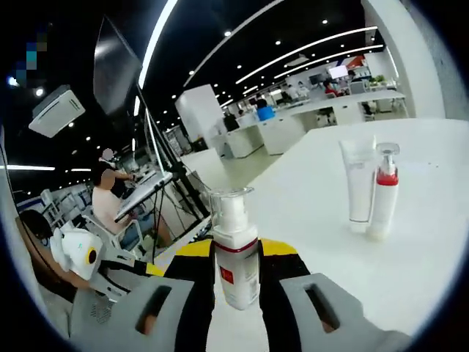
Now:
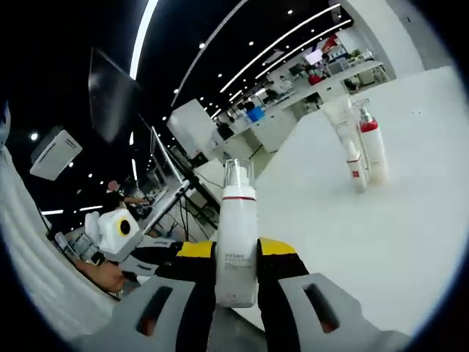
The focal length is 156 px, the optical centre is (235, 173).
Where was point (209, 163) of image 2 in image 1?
[208, 151]
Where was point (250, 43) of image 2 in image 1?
[277, 42]
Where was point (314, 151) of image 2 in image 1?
[314, 174]
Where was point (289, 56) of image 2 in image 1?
[312, 64]
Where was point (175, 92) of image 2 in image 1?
[190, 73]
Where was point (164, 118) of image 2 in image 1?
[174, 96]
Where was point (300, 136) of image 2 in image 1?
[303, 151]
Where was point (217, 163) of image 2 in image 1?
[214, 153]
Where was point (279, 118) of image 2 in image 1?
[288, 123]
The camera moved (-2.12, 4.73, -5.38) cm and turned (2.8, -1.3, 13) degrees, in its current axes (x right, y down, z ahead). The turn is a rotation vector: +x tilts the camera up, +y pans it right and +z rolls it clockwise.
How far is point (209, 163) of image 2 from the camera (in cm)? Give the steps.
Same point in image 1: (208, 151)
Lens distortion: small
Corrected for the turn = (208, 151) rotated by (-2.8, 1.3, -13) degrees = (208, 165)
Disparity in y = 165 - 163 = 2 px, too small to triangulate
Depth ≈ 221.2 cm
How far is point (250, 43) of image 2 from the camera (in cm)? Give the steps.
Same point in image 1: (277, 42)
Lens distortion: too large to triangulate
Depth ≈ 313.8 cm
